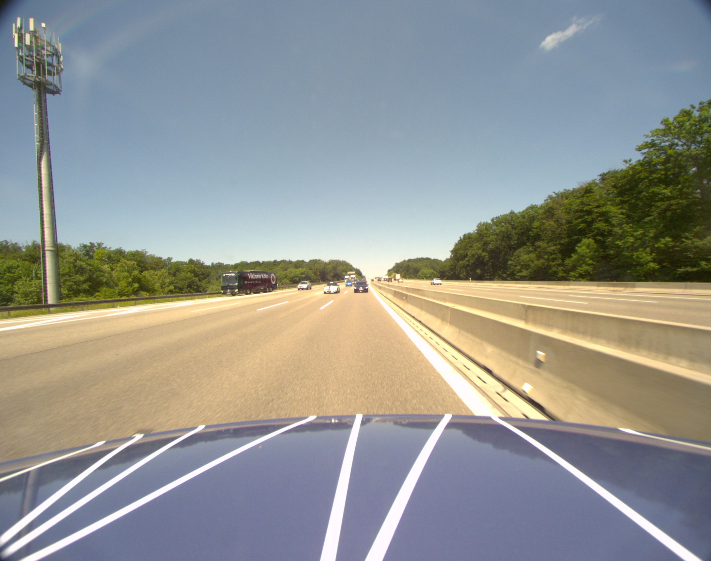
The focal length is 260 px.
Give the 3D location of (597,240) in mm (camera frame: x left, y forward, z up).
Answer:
(-48477, 51902, 8047)

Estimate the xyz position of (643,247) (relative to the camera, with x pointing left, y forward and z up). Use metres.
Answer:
(-44.58, 39.97, 5.02)

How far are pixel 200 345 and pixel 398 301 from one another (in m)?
10.6

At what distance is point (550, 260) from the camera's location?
189 feet

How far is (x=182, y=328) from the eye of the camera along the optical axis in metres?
9.99

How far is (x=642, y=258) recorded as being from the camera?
126 ft

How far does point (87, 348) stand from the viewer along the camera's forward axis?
7208 millimetres

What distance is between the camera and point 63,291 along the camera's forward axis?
141 ft

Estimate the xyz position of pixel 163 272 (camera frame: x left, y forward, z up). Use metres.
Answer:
(52.14, 72.43, 2.07)

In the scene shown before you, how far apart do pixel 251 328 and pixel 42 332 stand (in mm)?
7938

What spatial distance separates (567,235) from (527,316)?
209 ft

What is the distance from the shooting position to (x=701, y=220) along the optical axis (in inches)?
1485

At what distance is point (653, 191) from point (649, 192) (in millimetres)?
582

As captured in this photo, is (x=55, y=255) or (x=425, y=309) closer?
(x=425, y=309)

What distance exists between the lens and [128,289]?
58069mm

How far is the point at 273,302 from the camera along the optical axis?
68.2ft

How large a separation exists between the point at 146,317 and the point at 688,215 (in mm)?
63609

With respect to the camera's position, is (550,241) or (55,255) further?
(550,241)

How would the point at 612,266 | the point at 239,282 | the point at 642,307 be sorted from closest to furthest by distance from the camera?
the point at 642,307, the point at 239,282, the point at 612,266

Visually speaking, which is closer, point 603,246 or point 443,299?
point 443,299

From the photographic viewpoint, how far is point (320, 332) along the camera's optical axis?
8.53 m

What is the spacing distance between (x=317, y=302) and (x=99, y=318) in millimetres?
12260

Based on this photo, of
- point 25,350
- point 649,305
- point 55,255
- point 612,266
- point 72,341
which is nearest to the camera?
point 25,350
